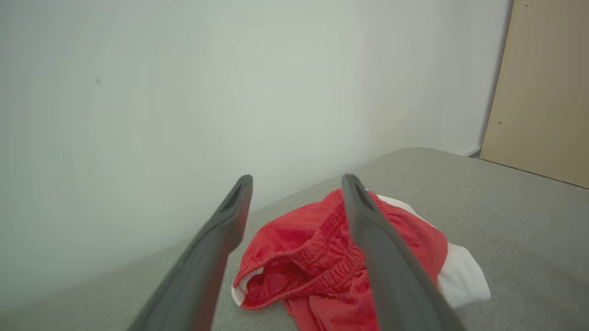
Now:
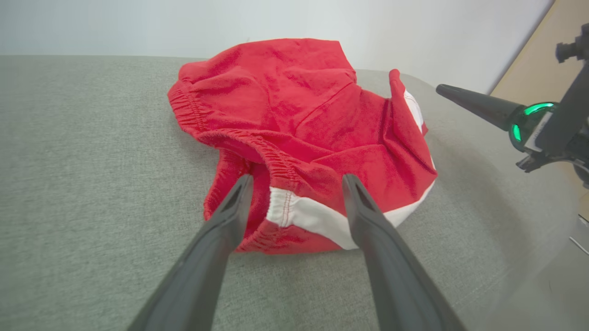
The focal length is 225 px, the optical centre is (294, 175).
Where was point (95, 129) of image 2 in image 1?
out of view
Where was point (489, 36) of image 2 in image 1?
[469, 75]
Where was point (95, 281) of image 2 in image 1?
out of view
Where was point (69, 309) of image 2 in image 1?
out of view
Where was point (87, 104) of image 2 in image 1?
out of view
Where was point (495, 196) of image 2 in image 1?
out of view
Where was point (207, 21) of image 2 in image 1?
[202, 174]
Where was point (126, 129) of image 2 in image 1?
out of view
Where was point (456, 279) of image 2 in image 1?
out of view
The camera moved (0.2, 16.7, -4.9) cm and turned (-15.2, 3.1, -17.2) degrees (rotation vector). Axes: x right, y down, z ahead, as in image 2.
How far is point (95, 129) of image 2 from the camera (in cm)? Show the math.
Same point in image 1: out of view, so can't triangulate
Depth by eye ≈ 19.3 cm
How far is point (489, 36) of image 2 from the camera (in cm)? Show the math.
Same point in image 1: (469, 75)
Lens distortion: too large to triangulate
Depth by eye ≈ 91.2 cm
